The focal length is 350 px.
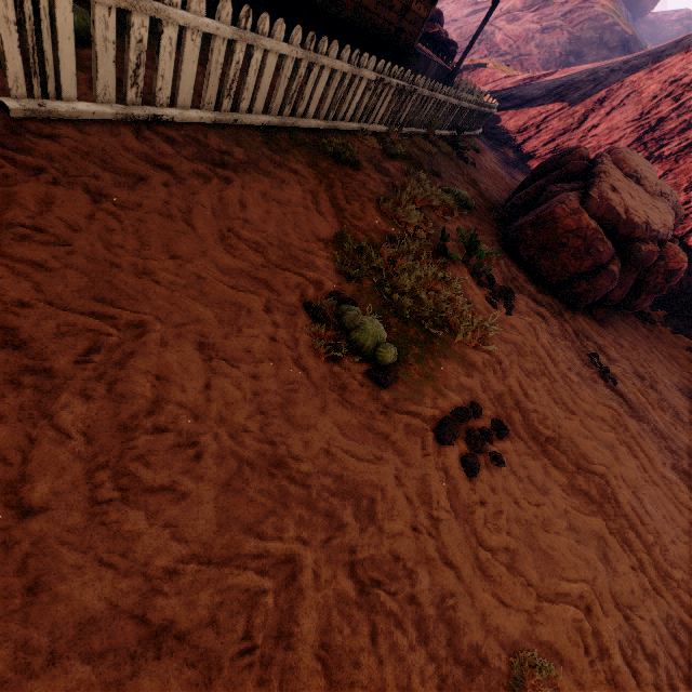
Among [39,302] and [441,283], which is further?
[441,283]

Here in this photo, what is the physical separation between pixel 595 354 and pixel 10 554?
5.99 metres

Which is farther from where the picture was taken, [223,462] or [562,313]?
[562,313]

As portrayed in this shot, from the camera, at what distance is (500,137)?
13836mm

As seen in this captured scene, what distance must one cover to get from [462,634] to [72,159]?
3761 millimetres

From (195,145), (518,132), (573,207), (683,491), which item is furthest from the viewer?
(518,132)

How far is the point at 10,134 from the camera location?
2.31 meters

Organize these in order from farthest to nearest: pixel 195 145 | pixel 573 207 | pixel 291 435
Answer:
pixel 573 207 > pixel 195 145 > pixel 291 435

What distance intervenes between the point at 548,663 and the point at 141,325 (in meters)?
2.81

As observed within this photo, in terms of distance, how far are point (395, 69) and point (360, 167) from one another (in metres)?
2.03

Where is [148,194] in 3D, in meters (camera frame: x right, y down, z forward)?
(-1.45, -1.12, 2.55)

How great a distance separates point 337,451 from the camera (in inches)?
77.1

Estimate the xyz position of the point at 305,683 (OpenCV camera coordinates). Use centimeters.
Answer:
(-15, 127, 130)

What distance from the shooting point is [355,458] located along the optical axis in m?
2.01

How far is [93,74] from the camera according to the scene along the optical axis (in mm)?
2561

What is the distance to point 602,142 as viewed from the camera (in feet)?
38.8

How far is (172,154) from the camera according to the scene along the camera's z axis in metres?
2.99

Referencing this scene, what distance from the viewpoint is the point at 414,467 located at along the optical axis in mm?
2180

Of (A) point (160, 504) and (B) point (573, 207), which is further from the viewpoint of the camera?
(B) point (573, 207)

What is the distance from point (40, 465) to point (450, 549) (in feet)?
6.50

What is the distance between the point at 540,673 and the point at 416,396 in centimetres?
160

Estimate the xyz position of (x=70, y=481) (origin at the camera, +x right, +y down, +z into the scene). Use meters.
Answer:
(-1.07, 0.53, 1.34)

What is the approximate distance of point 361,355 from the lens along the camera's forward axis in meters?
2.50
